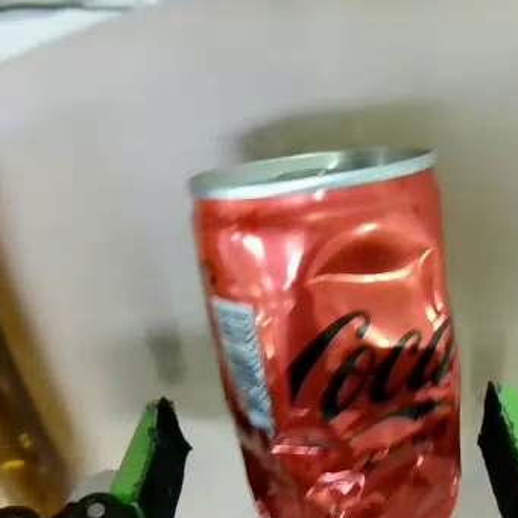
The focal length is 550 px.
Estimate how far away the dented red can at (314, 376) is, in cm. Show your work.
Real size ~ 4.8 cm
Endpoints: (224, 387), (458, 359)
Apparent size = sqrt((458 - 224)**2 + (387 - 359)**2) = 236 px
Distance = focal length * real size / apparent size = 550 * 4.8 / 236 = 11.2 cm
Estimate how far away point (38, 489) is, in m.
0.15
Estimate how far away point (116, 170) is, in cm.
13.7
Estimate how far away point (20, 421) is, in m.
0.15
